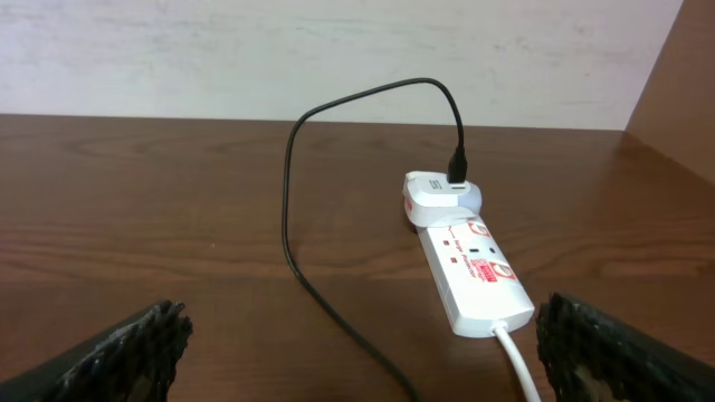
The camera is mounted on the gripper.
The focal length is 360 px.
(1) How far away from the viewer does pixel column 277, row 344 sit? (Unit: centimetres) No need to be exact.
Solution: ~26 cm
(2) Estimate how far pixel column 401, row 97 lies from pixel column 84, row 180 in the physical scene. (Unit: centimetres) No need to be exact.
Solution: ~45 cm
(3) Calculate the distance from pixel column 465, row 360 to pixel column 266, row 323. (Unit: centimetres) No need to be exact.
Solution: ~15 cm
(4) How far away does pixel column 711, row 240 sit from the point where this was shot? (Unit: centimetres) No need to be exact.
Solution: ~39 cm
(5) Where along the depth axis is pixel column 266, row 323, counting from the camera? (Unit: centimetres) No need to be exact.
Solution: ~27 cm
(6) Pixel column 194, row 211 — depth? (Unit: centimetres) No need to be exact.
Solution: ~38 cm
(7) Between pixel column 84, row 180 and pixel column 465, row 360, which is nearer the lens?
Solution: pixel column 465, row 360
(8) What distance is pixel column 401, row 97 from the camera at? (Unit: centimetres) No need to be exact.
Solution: ~59 cm
